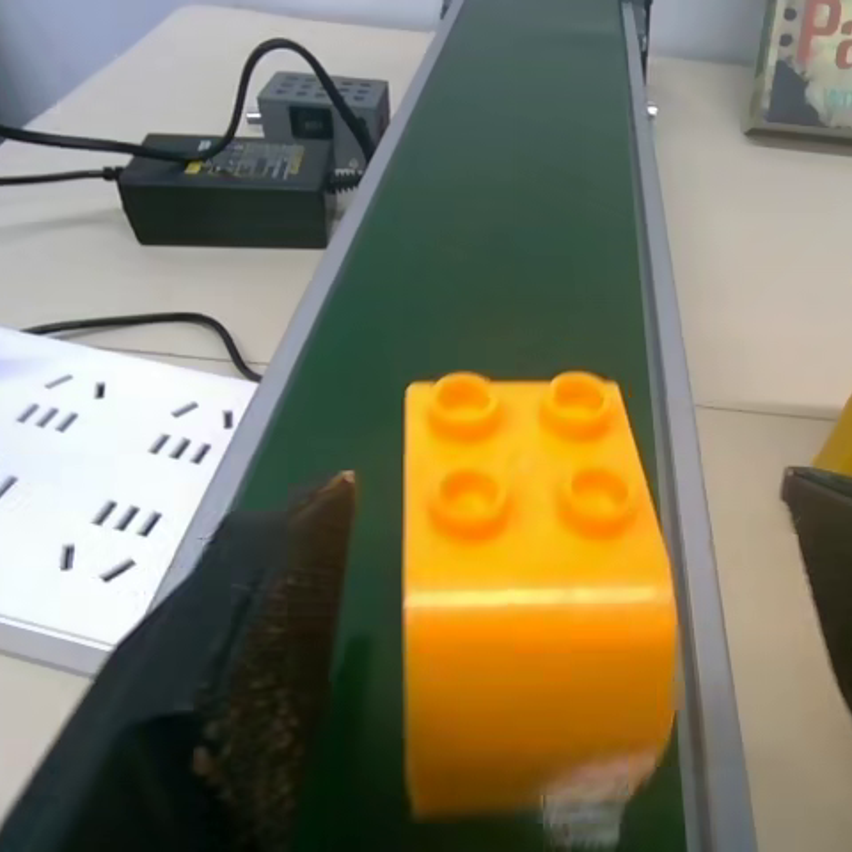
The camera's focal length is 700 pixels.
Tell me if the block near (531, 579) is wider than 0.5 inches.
Yes.
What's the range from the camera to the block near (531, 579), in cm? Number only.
7.9
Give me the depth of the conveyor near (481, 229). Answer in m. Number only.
0.207
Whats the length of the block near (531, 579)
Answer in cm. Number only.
5.8
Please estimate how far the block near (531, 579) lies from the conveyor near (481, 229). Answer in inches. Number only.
5.9
